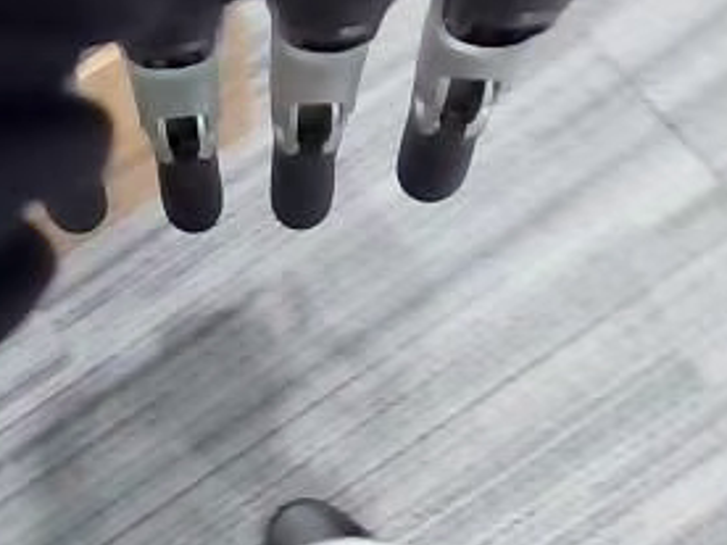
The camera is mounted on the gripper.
Find the distance between pixel (559, 169) and the camera.
(A) 39.2 cm
(B) 141.4 cm
(C) 20.7 cm
(D) 74.5 cm
D
Quick one: depth of pixel (694, 348)?
(A) 146.0 cm
(B) 70.8 cm
(C) 34.3 cm
B
From the camera's point of view, is pixel (198, 164) or pixel (90, 435) farther away?
(A) pixel (90, 435)
(B) pixel (198, 164)
A
Please determine how far apart pixel (694, 348) and pixel (198, 164) are.
(A) 58.9 cm
(B) 84.9 cm
A
How much distance separates the camera from pixel (322, 488)?
(A) 102.9 cm
(B) 162.6 cm
(C) 65.2 cm
(D) 256.8 cm
C
Under 30 cm from the camera, pixel (69, 504)?
(A) Yes
(B) No
B
Compute the norm of the vector from pixel (372, 219) to pixel (559, 169).
(A) 7.0 cm
(B) 10.4 cm
(C) 4.7 cm
(D) 15.4 cm
D
